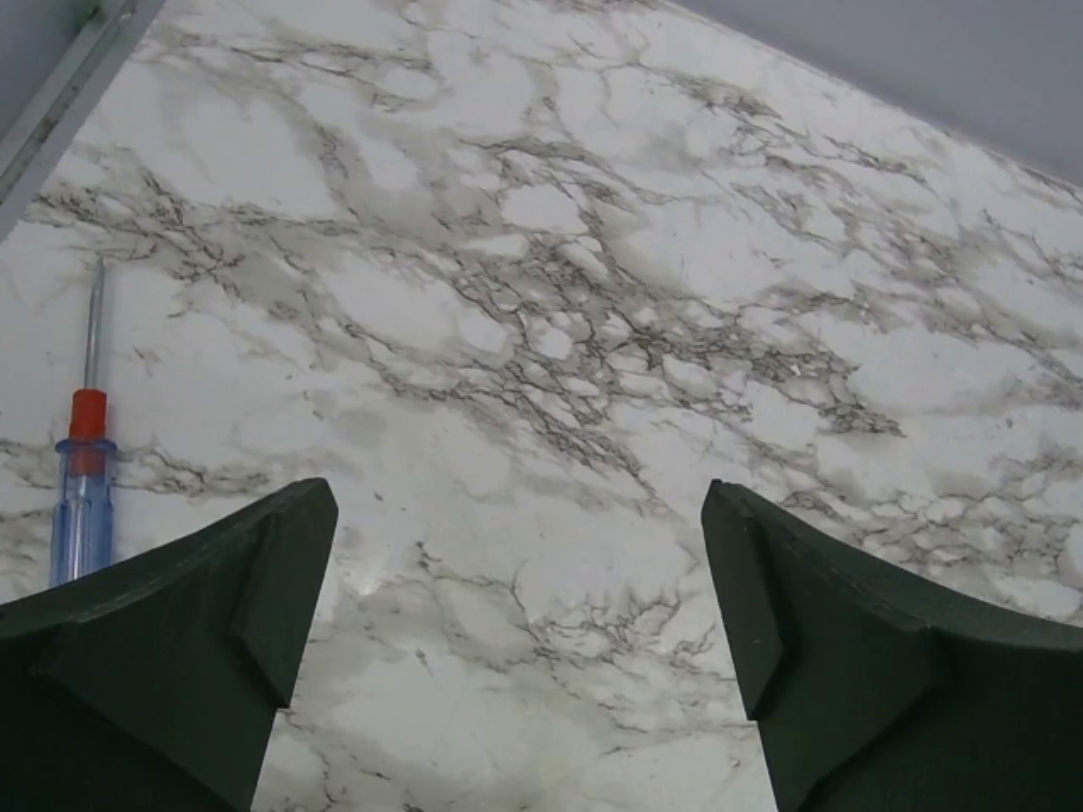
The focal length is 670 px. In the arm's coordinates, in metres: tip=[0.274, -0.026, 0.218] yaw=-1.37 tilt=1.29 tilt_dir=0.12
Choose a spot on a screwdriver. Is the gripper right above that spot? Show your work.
Screwdriver: at (80, 516)
Going straight down, the gripper lands at: (414, 608)
Gap right in the picture ≈ -0.152 m
Gap up in the picture ≈ 0.031 m
Picture right, in the arm's axes = (cos(yaw), sin(yaw)) = (cos(-1.37), sin(-1.37)) = (0.199, -0.980)
Picture up, in the arm's axes = (-sin(yaw), cos(yaw)) = (0.980, 0.199)
Move = gap right × picture right + gap up × picture up = -0.152 × (0.199, -0.980) + 0.031 × (0.980, 0.199) = (0.000, 0.155) m
New position = tip + move = (0.274, -0.026) + (0.000, 0.155) = (0.274, 0.129) m
Distance to move = √(0.000² + 0.155²) = 0.155 m
Lined up (within 0.02 m)? 0.155 ≥ 0.02, so no
